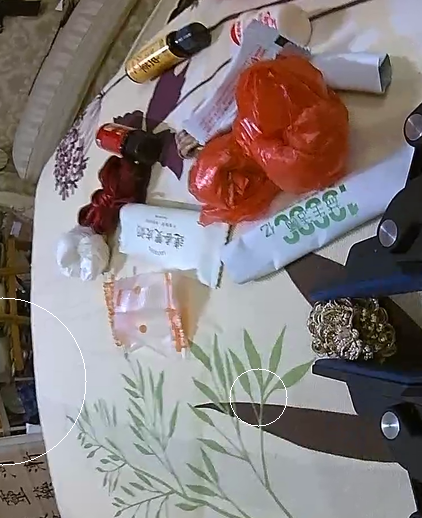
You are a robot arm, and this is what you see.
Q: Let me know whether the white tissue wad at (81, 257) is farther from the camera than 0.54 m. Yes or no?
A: no
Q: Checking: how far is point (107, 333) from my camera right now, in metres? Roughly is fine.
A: The depth is 0.26 m.
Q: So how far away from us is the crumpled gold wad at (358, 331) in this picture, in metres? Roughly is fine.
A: About 0.10 m from the camera.
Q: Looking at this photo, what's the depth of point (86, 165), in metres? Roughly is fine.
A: About 0.32 m from the camera.
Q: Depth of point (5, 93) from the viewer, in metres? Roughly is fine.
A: 1.64 m from the camera.
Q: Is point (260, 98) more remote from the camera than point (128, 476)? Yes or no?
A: no
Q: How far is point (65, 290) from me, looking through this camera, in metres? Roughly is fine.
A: It's about 0.33 m away.
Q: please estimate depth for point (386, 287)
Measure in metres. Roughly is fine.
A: It's roughly 0.08 m from the lens.
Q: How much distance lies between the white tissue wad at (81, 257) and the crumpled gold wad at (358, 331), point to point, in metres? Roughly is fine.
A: approx 0.20 m
